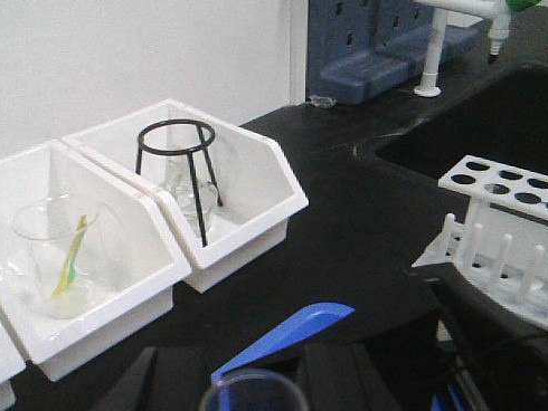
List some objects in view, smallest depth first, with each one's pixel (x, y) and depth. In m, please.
- yellow-green plastic stick: [68, 269], 0.537 m
- glass beaker: [79, 282], 0.572 m
- glass beaker: [185, 197], 0.587 m
- white plastic bin: [260, 190], 0.636 m

